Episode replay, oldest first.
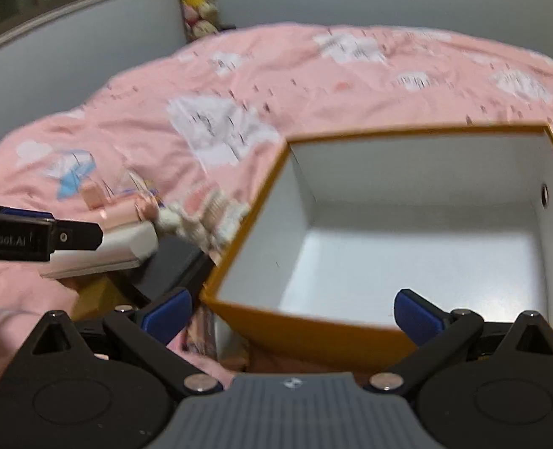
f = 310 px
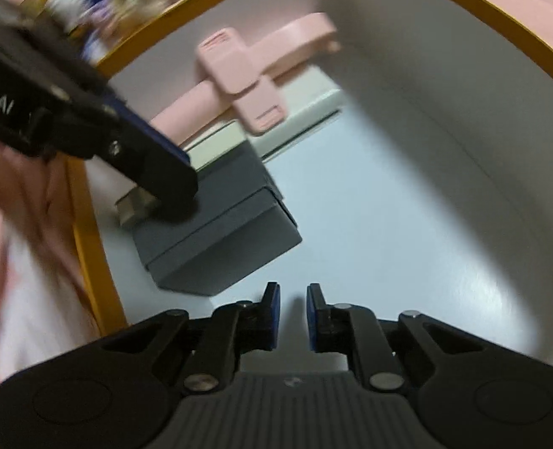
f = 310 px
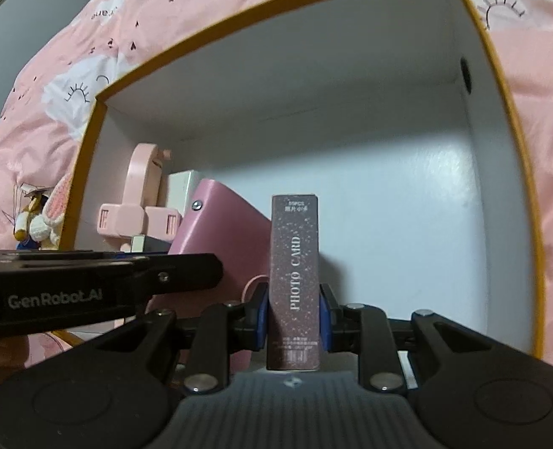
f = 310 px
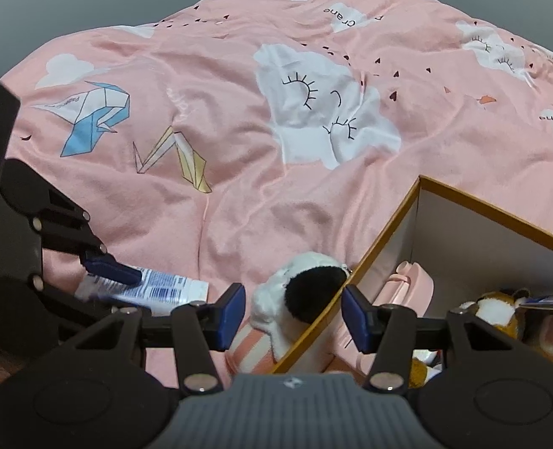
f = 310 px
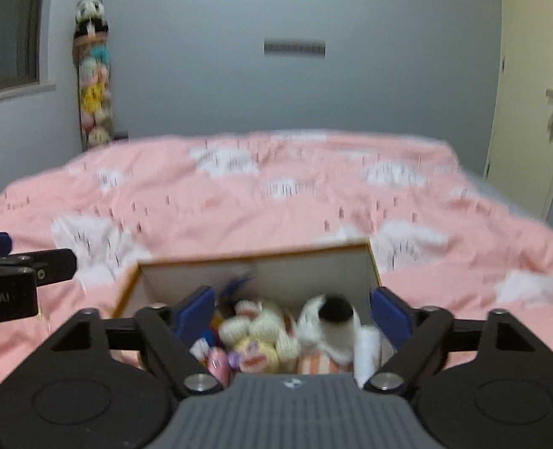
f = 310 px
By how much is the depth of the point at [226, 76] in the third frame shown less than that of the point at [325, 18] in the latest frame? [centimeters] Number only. 164.5
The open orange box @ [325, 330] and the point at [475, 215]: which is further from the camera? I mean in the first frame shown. point at [475, 215]
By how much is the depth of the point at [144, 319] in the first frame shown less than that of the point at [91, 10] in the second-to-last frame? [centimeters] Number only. 83.9
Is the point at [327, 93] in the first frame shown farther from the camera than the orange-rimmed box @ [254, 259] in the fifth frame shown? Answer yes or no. Yes.
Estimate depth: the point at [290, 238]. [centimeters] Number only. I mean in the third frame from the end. 13.5
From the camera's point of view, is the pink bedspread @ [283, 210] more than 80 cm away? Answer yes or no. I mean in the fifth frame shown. No.
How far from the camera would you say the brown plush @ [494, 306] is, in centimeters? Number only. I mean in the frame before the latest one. 17.2
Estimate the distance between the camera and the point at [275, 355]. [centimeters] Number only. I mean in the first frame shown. 29.8
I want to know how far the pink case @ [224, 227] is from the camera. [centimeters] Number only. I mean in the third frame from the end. 17.5
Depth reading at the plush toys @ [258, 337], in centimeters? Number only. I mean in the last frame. 32.4
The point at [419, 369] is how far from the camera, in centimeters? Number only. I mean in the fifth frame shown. 6.0
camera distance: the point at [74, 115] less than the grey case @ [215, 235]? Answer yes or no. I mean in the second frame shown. Yes.
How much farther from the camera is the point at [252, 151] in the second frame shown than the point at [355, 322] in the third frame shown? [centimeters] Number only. 5.7
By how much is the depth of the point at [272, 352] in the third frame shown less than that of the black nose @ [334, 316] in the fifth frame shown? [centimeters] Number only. 18.6
